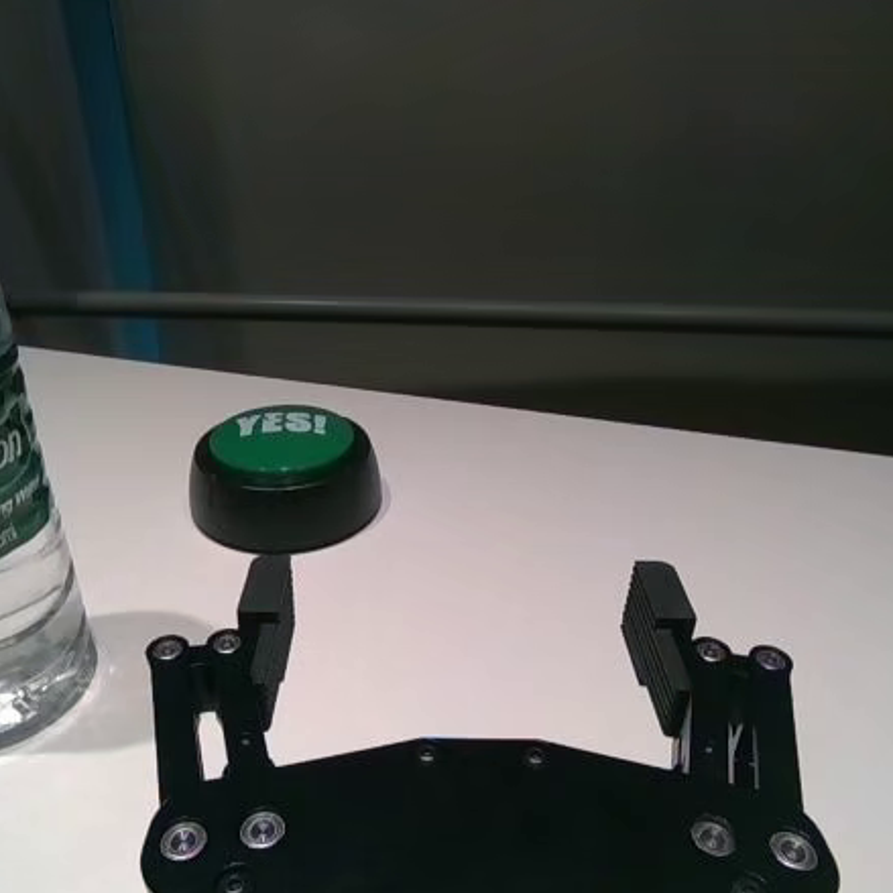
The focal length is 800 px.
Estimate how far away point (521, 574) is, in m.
0.337
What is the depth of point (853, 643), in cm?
29.9
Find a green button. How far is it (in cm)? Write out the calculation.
Location: (273, 442)
Opposite edges: (210, 442), (352, 442)
Apparent span = 352 - 210 = 142 px
Real span ≈ 6.3 cm
Distance from the camera = focal length × real span / apparent span = 800 × 6.3 / 142 = 35.5 cm
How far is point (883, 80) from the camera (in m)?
0.727
